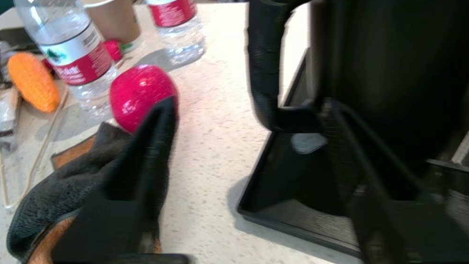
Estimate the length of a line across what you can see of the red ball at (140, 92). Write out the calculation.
Physical size ≈ 7.4 cm
Opposite edges: (113, 115), (165, 72)
Size in pixels = √((165 - 113)² + (115 - 72)²) = 67 px
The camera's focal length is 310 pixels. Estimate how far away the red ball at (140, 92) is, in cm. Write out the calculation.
Depth = focal length × physical size / size in pixels = 310 × 7.4 / 67 = 34.2 cm
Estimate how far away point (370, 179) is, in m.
0.087
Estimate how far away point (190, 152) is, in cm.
33.9
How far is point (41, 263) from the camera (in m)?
0.249
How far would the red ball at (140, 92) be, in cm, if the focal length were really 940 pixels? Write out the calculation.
Depth = focal length × physical size / size in pixels = 940 × 7.4 / 67 = 103.8 cm
